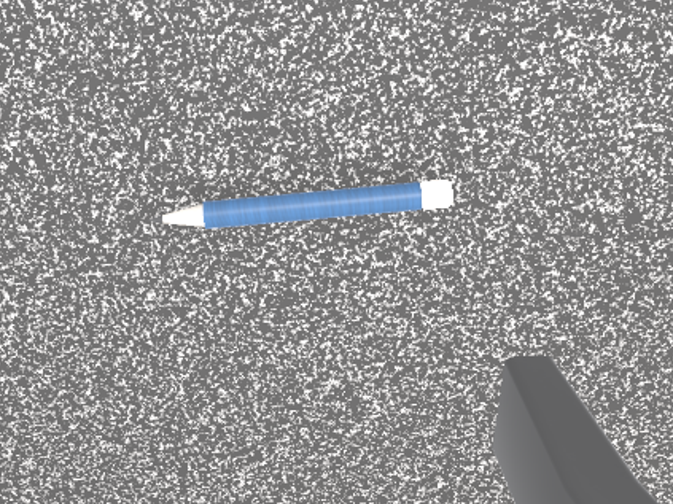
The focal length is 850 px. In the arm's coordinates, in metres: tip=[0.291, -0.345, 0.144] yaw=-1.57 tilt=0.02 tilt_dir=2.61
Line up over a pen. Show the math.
Pen: at (314, 205)
Spot straight below the gripper: (213, 121)
Error right in the picture ≈ 0.029 m
Error up in the picture ≈ -0.022 m
Picture right, in the arm's axes = (cos(yaw), sin(yaw)) = (cos(-1.57), sin(-1.57)) = (0.001, -1.000)
Picture up, in the arm's axes = (-sin(yaw), cos(yaw)) = (1.000, 0.001)
Move = error right × picture right + error up × picture up = 0.029 × (0.001, -1.000) + (-0.022) × (1.000, 0.001) = (-0.022, -0.029) m
New position = tip + move = (0.291, -0.345) + (-0.022, -0.029) = (0.269, -0.374) m
Distance to move = √((-0.022)² + (-0.029)²) = 0.036 m
Lined up before moving (within 0.02 m)? 0.036 ≥ 0.02, so no
